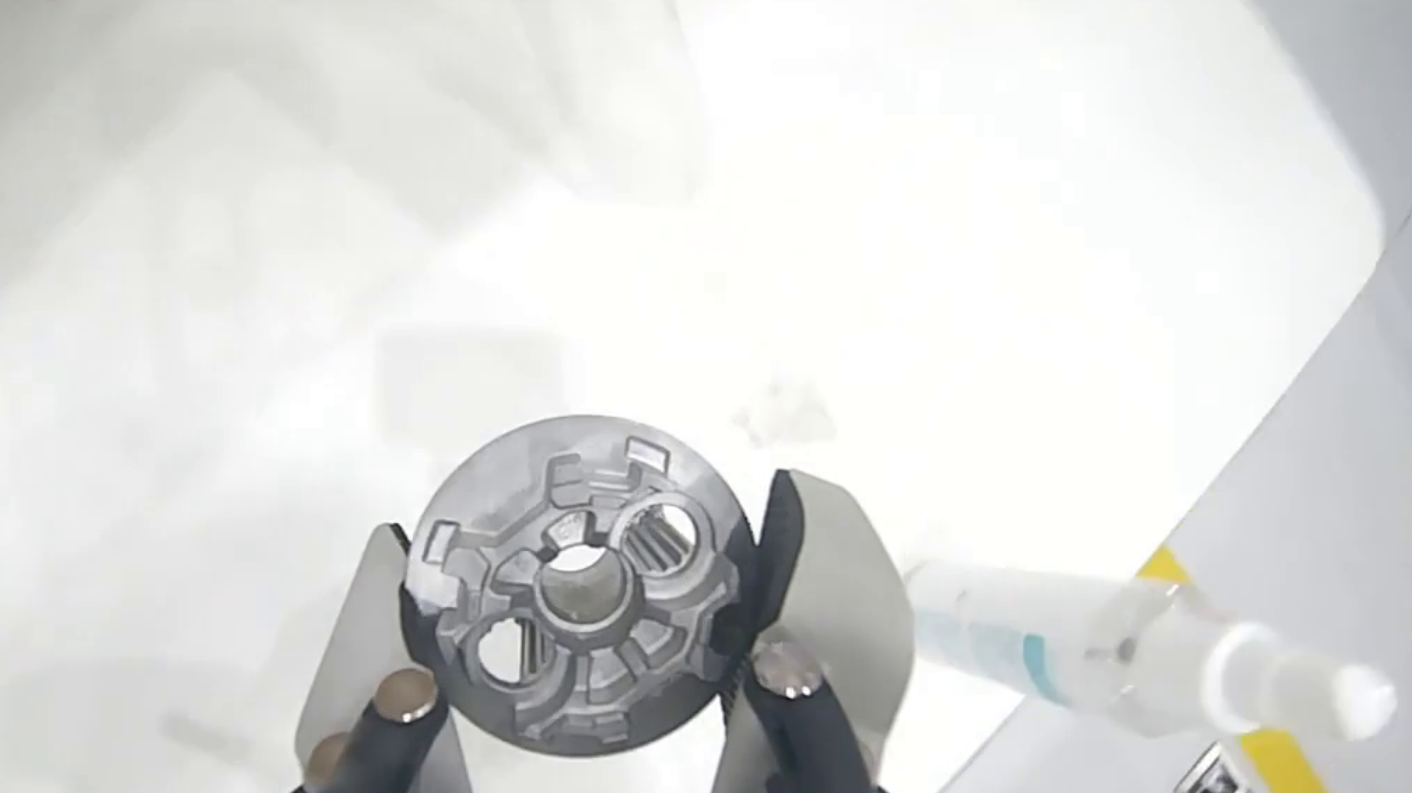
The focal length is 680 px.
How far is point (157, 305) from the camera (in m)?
0.219
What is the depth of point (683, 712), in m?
0.105
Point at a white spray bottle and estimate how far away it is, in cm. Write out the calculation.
Pixel: (1086, 651)
Edge pixels: (1126, 728), (1171, 583)
Apparent size = √((1171 − 1126)² + (728 − 583)²) = 152 px
True size ≈ 3.9 cm
Distance = focal length × true size ÷ apparent size = 680 × 3.9 ÷ 152 = 17.4 cm
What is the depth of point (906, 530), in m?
0.260
